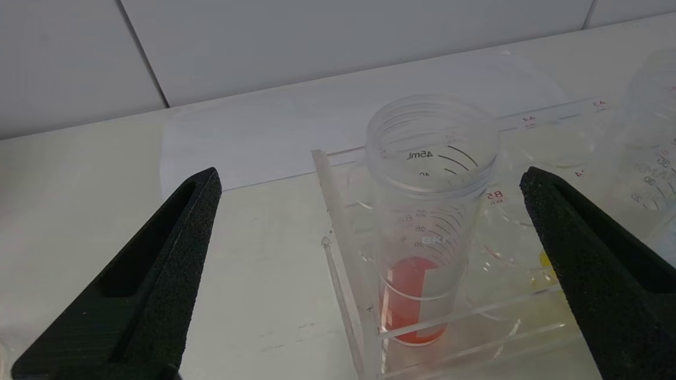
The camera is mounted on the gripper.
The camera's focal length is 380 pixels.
What distance is there between the surface at (x=211, y=86) and the surface at (x=232, y=206), in mm? Format: JSON
Answer:
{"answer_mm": 135}
What is the direct line distance between the surface at (x=538, y=64) and the surface at (x=474, y=349), in mm? Format: JSON
Answer:
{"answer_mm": 268}
Next, the distance between the surface at (x=580, y=158) and the surface at (x=538, y=51). Report lengths in mm. Format: JSON
Answer:
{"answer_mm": 145}
How far is the surface at (x=538, y=51) from where the picture was taken, in mm? Format: JSON
Answer:
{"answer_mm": 348}
depth of the surface at (x=232, y=206)
Report lengths in mm. Format: JSON
Answer:
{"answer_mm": 246}
What's the distance to the surface at (x=580, y=158) from the camera position, in mm? Format: JSON
Answer:
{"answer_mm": 252}
Estimate the distance between the camera and the surface at (x=474, y=349). Report lengths in mm. Format: JSON
Answer:
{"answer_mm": 174}
ok so the surface at (x=280, y=339) and the surface at (x=538, y=64), which one is further away from the camera in this shot
Format: JSON
Answer:
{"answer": "surface at (x=538, y=64)"}
